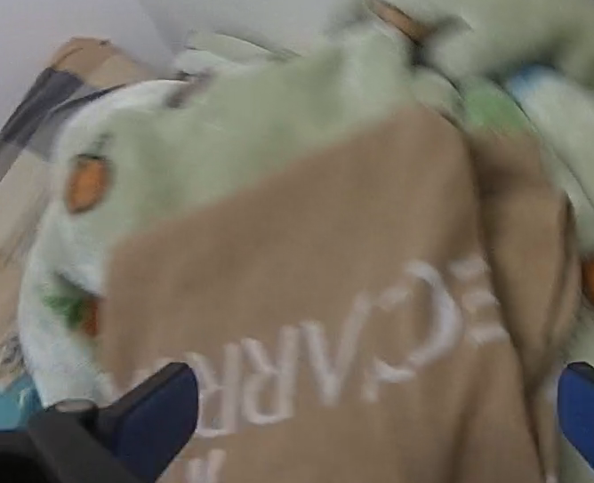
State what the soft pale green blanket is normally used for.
It is normally used to keep someone warm.
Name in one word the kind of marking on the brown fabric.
Lettering
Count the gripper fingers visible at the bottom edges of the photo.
Two
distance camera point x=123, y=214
43cm.
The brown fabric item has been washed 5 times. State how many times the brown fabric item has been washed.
5 times
